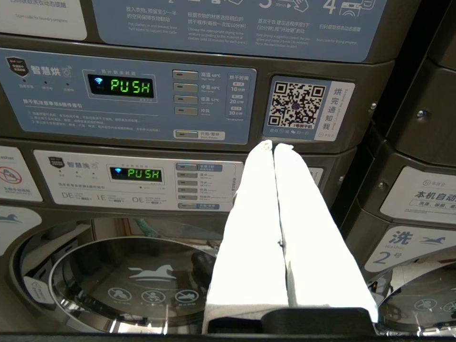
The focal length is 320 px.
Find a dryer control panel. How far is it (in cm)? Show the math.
Pixel: (120, 94)
Edge pixels: (3, 88), (251, 109)
Size in pixels = √((251 − 3)² + (109 − 88)²) = 249 px
True size ≈ 28.0 cm
Distance = focal length × true size ÷ size in pixels = 320 × 28.0 ÷ 249 = 36.0 cm
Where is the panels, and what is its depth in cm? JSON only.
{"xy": [156, 114], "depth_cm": 37.3}
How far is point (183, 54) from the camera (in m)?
0.33
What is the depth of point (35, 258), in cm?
59.9
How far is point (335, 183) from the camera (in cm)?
50.0
